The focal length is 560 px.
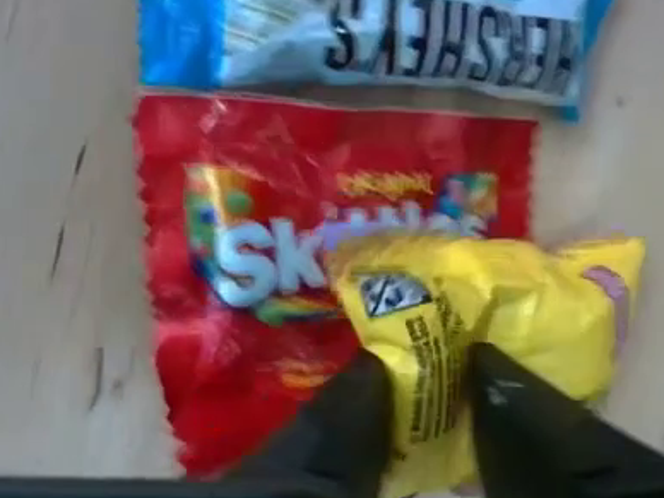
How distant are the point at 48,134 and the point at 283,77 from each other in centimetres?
4.2

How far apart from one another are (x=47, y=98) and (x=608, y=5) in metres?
0.109

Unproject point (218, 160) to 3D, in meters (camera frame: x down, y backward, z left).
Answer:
(-0.014, -0.094, 0.018)

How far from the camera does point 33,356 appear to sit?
108mm

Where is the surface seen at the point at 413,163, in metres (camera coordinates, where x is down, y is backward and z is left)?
(-0.016, -0.103, -0.015)

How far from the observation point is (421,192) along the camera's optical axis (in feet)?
0.342

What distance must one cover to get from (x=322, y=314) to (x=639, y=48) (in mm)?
96

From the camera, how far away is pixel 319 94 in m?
0.101

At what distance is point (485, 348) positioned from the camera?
0.318 feet

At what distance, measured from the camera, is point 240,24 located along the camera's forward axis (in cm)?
9.3

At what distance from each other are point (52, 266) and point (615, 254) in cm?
11.7

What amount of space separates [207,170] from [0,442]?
0.223 ft

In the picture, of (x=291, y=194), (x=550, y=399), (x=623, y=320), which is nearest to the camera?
(x=550, y=399)

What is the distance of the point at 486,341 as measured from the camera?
0.102m

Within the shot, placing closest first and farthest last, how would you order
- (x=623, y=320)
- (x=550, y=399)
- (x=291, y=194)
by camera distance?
(x=550, y=399), (x=291, y=194), (x=623, y=320)

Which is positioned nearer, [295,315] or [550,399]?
[550,399]

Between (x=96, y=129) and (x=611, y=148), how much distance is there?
110mm

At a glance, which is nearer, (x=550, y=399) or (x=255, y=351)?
(x=550, y=399)

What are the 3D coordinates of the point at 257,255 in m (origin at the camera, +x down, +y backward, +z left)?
(0.001, -0.095, 0.012)

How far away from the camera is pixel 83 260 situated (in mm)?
106

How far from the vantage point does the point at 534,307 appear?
10.3 centimetres

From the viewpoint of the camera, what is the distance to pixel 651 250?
0.136 m
